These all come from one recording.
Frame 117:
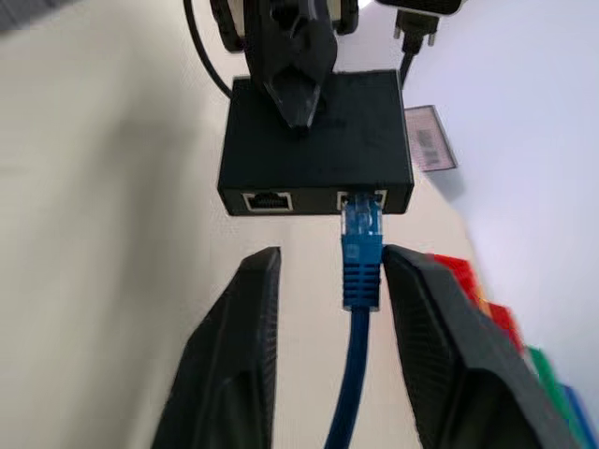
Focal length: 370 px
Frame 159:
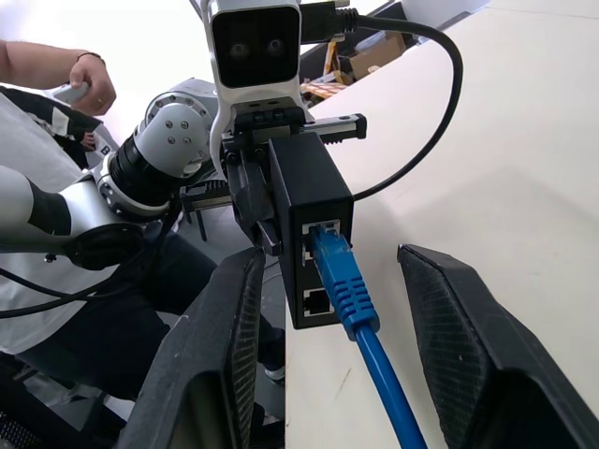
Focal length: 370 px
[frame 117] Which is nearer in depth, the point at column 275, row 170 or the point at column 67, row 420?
The point at column 275, row 170.
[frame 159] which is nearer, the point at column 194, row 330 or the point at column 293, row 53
The point at column 194, row 330.
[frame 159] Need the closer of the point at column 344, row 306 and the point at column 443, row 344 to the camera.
The point at column 443, row 344.
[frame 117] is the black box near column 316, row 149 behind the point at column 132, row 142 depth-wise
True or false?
False.
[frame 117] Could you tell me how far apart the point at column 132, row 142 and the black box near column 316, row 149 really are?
17 cm.
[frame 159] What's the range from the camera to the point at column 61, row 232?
29 cm.
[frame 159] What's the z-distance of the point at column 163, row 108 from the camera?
25 cm.
